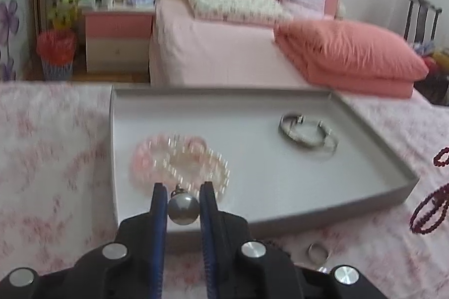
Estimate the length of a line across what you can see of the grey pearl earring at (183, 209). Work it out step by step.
Actual size ≈ 1.5 cm
Edges: (183, 190), (183, 225)
Apparent size = 225 - 190 = 35 px
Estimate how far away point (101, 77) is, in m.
1.962
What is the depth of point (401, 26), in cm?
249.6
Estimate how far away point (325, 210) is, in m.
0.232
